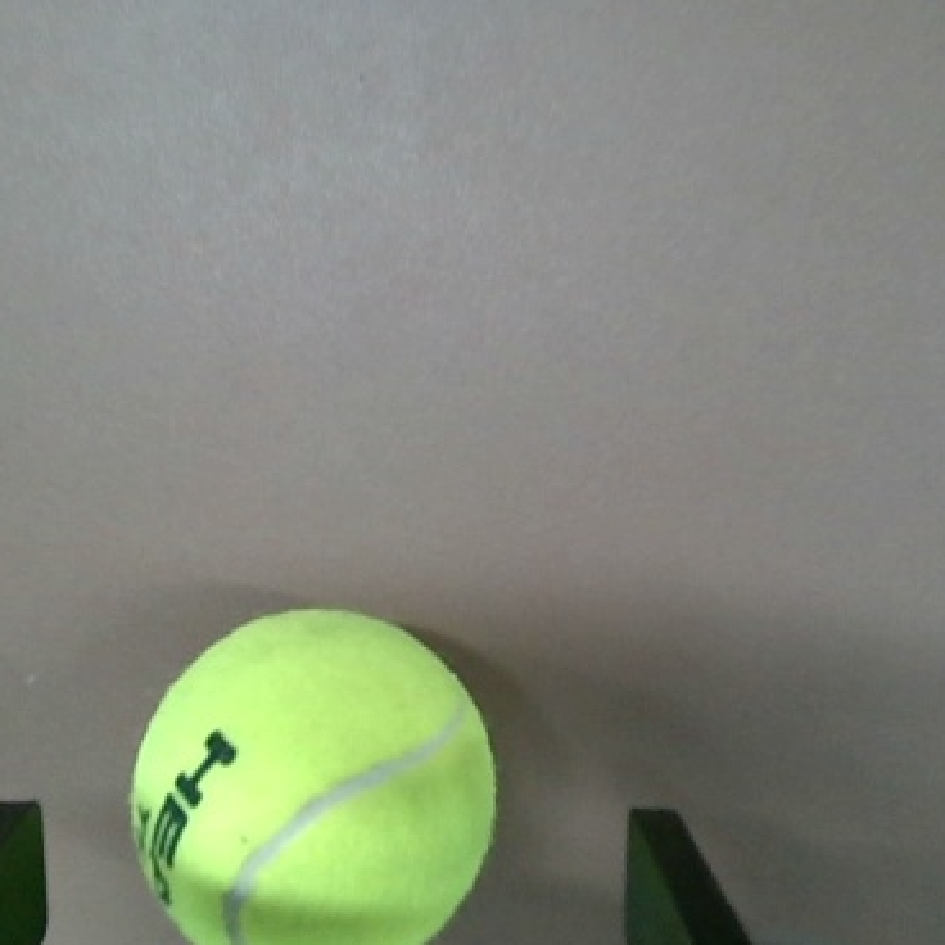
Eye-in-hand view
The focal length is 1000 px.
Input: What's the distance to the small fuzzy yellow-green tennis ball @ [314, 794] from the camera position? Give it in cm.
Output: 15.3 cm
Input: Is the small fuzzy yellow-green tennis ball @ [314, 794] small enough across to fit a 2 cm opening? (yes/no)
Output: no
